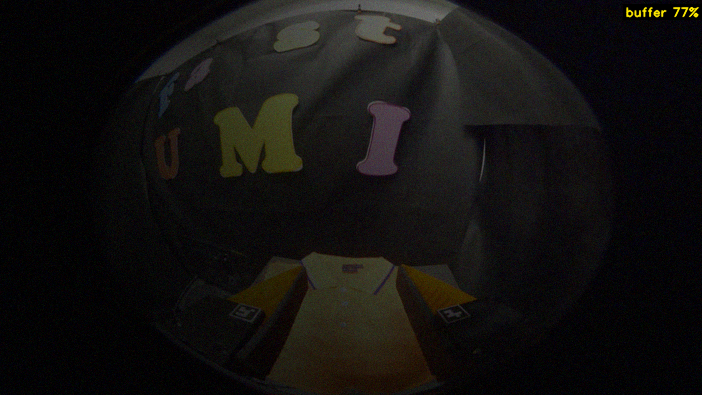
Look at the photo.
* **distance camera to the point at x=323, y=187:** 59.9 cm
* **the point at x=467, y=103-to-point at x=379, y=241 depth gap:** 26.3 cm
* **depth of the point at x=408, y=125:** 50.3 cm
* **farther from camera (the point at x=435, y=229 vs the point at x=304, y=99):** The point at x=435, y=229
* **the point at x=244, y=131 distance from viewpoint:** 48.8 cm
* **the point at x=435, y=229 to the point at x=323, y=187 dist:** 46.2 cm
